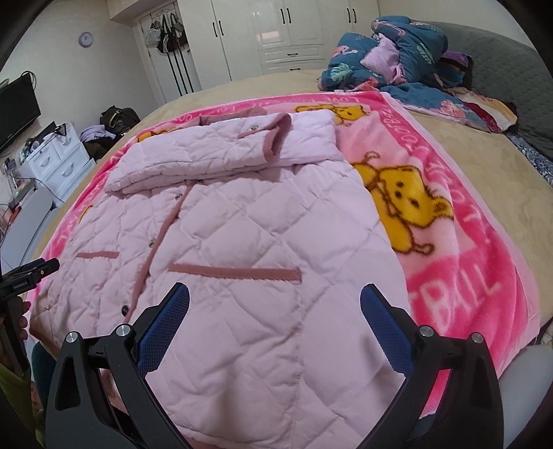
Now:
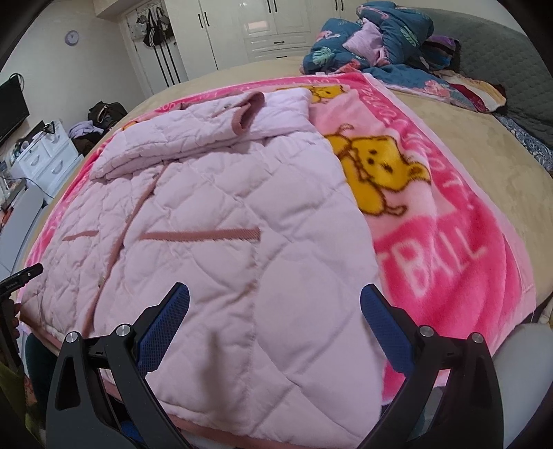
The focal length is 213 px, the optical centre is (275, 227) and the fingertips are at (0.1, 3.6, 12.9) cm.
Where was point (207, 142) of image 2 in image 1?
[236, 166]
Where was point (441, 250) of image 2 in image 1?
[462, 287]
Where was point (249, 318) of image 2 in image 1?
[295, 359]
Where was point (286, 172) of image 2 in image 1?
[322, 208]
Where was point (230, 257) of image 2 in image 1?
[273, 299]
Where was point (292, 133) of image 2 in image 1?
[322, 161]
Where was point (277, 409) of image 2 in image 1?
[321, 437]
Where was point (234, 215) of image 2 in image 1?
[272, 253]
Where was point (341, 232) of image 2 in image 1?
[379, 276]
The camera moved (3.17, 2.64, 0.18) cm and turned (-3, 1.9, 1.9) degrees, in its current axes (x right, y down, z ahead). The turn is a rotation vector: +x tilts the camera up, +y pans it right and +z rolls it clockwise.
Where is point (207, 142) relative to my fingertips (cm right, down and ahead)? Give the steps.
Same point in image 1: (236, 166)
Lens distortion: too large to triangulate
Estimated depth ≈ 29.3 cm
Right of the camera ≈ -10.2 cm
Down from the camera ≈ -12.9 cm
From the fingertips = (right, down, depth) - fingertips = (-10.2, -12.9, 29.3) - (0.1, 3.6, 12.9) = (-10.3, -16.5, 16.4) cm
Between the fingers? no
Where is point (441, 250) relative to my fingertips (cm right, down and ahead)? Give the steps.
Same point in image 1: (462, 287)
Lens distortion: too large to triangulate
Estimated depth ≈ 15.6 cm
Right of the camera ≈ 16.0 cm
Down from the camera ≈ 2.2 cm
From the fingertips = (right, down, depth) - fingertips = (16.0, 2.2, 15.6) - (0.1, 3.6, 12.9) = (15.9, -1.4, 2.7) cm
Between the fingers? no
